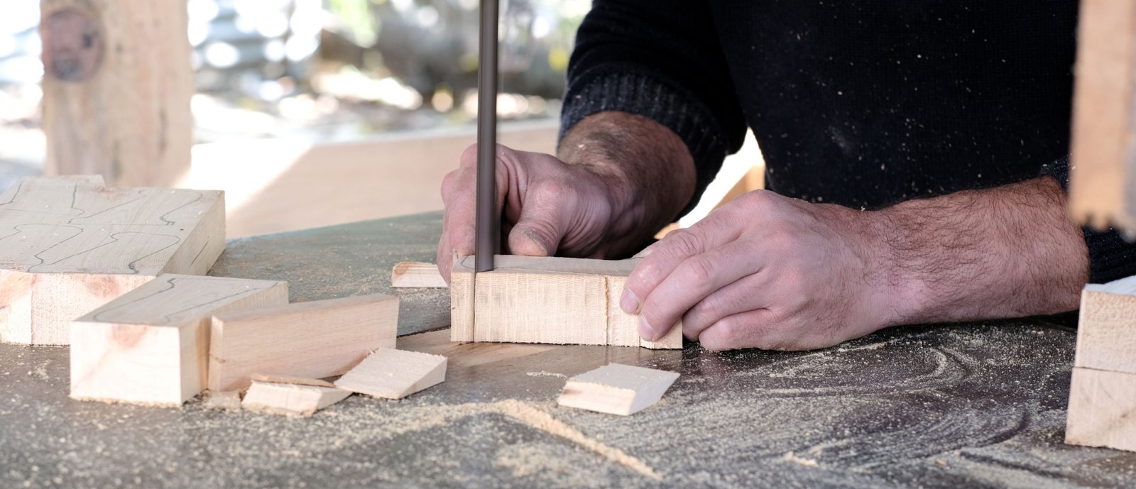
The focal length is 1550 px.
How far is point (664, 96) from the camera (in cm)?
131.2
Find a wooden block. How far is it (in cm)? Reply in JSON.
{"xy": [548, 303], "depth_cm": 90.2}
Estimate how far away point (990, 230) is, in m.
0.96
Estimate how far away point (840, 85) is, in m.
1.25
